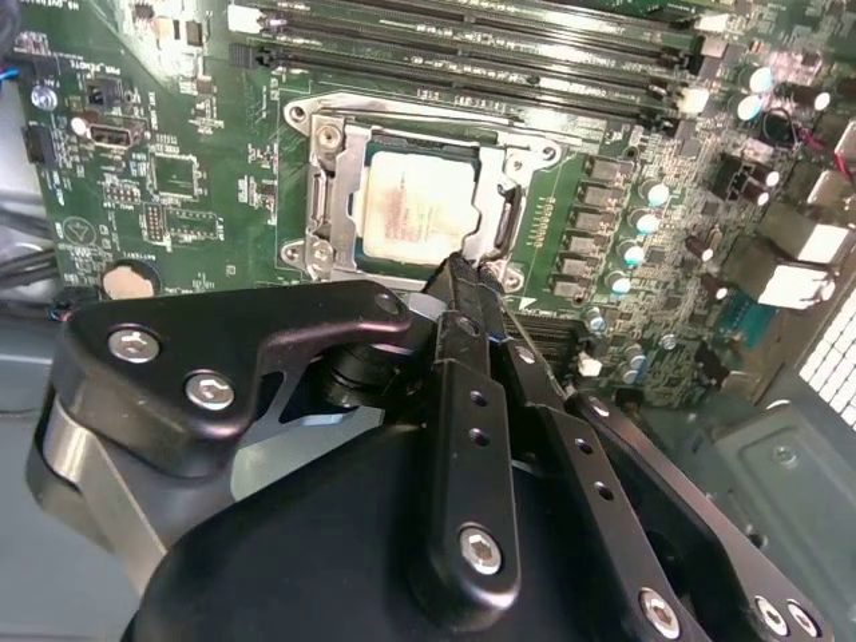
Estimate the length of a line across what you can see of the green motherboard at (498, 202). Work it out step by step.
Actual size ≈ 27.9 cm
Opposite edges: (46, 202), (767, 202)
Size in pixels = 767 - 46 = 721 px
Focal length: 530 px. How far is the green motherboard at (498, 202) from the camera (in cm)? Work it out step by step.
Depth = focal length × actual size / size in pixels = 530 × 27.9 / 721 = 20.5 cm
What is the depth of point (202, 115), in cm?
18.9
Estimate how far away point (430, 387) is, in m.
0.10
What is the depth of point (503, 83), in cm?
18.6
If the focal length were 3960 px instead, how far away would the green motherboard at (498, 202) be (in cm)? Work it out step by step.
Depth = focal length × actual size / size in pixels = 3960 × 27.9 / 721 = 153.2 cm
